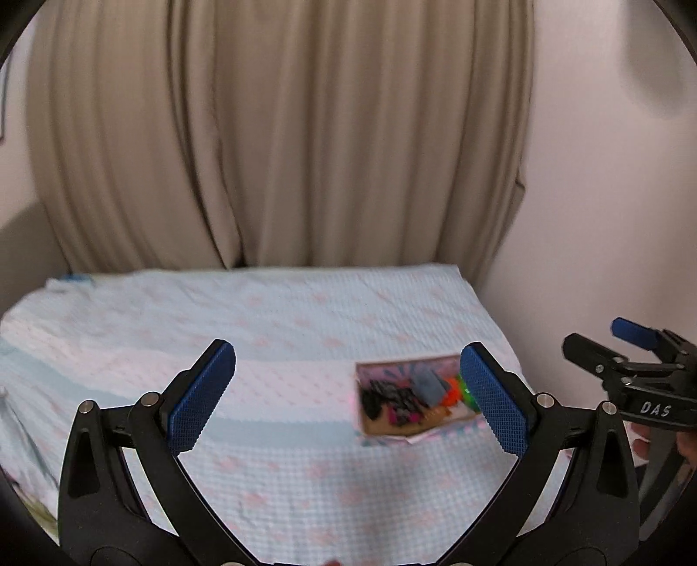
Camera-to-point at (278, 89) range?
(A) 62.8 centimetres
(B) 39.1 centimetres
A
Camera-to-point at (271, 257) range?
(A) 62.8 centimetres
(B) 96.1 centimetres
B
Camera-to-point at (508, 89) range?
(A) 67.9 centimetres
(B) 36.8 centimetres
A
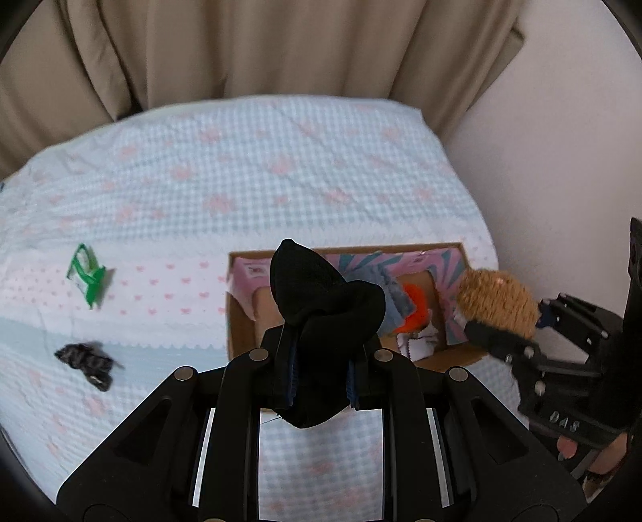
Camera-to-point at (326, 257) range?
(A) 121.8 centimetres
(B) 59.3 centimetres
(C) 28.9 centimetres
(D) 250.0 centimetres
C
Camera-to-point at (174, 179) range?
(A) 63.4 centimetres
(B) 40.2 centimetres
(C) 157.9 centimetres
(D) 100.1 centimetres
B
Camera-to-point at (471, 362) range?
(A) 70.2 centimetres
(B) 24.0 centimetres
(C) 120.0 centimetres
(D) 41.0 centimetres
B
